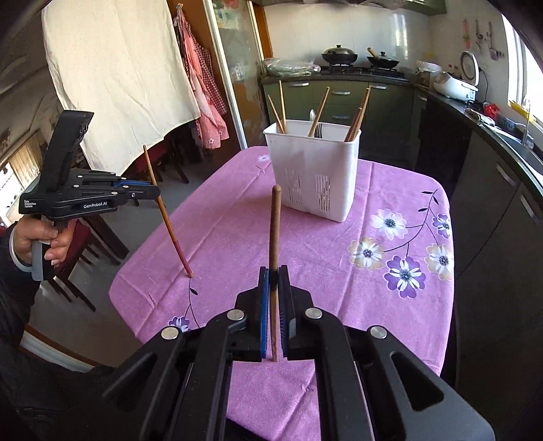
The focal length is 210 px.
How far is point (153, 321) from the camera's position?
279 mm

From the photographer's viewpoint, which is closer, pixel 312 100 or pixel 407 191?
pixel 407 191

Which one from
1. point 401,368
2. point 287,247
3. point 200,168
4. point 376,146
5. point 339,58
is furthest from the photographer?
point 200,168

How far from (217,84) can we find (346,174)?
3.914ft

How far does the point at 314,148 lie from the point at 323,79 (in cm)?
150.8

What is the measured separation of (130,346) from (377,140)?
8.054 feet

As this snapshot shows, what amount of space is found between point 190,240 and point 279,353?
27.1 centimetres

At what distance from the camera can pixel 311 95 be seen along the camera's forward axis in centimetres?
145.6

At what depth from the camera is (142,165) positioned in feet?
4.874

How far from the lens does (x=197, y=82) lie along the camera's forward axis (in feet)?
3.213

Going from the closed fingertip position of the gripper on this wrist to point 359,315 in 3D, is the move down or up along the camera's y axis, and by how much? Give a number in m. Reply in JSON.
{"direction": "down", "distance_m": 0.085}

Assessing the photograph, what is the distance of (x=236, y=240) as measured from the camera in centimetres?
37.4

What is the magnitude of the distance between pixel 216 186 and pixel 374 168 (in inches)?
15.60

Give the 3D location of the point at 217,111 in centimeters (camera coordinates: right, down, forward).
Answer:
(-33.0, -70.9, 115.5)

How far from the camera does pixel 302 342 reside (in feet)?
0.224

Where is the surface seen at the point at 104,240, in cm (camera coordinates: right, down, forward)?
(-126.2, 12.3, 122.3)

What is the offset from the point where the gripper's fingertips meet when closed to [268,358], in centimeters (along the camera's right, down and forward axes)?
(-0.3, 13.3, 9.6)

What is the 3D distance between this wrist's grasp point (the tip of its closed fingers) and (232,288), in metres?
0.197

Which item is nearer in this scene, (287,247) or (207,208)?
(287,247)

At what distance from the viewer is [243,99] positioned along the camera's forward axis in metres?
1.273

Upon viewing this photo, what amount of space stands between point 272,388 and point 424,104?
170.0cm

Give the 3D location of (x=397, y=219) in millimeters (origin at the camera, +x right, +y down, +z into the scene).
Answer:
(238, -7, 337)

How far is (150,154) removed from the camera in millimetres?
1536

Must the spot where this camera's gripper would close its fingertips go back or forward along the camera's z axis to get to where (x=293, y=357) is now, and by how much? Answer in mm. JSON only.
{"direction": "back", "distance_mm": 62}

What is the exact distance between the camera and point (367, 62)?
1379 millimetres

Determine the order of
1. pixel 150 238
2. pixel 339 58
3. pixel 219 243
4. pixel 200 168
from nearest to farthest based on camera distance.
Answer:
pixel 219 243 < pixel 150 238 < pixel 339 58 < pixel 200 168

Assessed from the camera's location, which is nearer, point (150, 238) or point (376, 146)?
point (150, 238)
